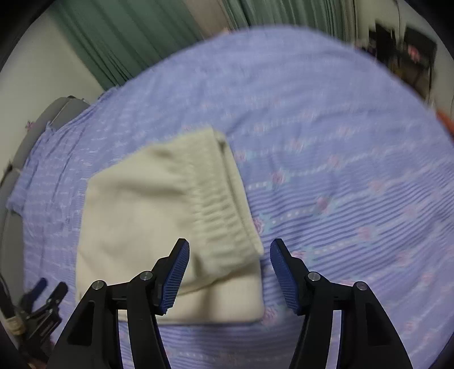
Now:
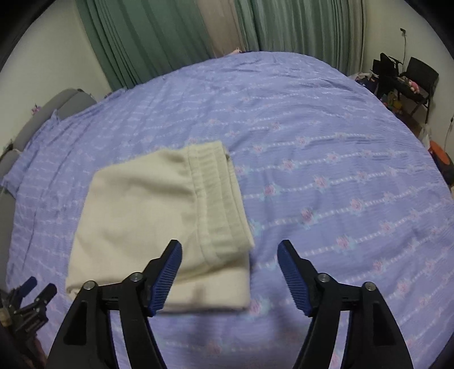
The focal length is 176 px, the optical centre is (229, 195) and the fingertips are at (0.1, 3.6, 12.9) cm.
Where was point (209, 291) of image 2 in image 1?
[217, 303]
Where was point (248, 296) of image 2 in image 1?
[262, 306]
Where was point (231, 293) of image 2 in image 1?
[242, 305]
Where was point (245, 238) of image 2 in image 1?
[248, 241]
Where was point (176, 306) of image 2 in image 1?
[186, 319]
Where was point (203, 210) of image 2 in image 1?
[198, 212]
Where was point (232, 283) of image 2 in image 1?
[242, 293]
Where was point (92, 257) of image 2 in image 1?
[94, 271]
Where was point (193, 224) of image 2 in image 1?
[189, 230]
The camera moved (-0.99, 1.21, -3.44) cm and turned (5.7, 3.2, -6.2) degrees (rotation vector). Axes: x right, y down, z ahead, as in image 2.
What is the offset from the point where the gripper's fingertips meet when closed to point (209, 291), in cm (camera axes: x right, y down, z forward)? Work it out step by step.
Match in image 1: (217, 303)
Lens distortion: too large to triangulate
Depth by eye ~ 16.7 cm
Right of the camera ~ -2.2 cm
Down from the camera ~ 10.3 cm
From the fingertips = (right, down, depth) - fingertips = (-2.2, 10.3, 16.7) - (0.1, 3.6, 12.9) = (-2.3, 6.7, 3.8) cm
Between the fingers? no
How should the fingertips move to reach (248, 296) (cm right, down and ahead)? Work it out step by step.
Match in image 1: (262, 306)
Lens distortion: too large to triangulate
Depth by eye ~ 16.6 cm
Right of the camera ~ 2.1 cm
Down from the camera ~ 10.8 cm
From the fingertips = (right, down, depth) - fingertips = (2.1, 10.8, 16.6) - (0.1, 3.6, 12.9) = (2.0, 7.2, 3.7) cm
Between the fingers? no
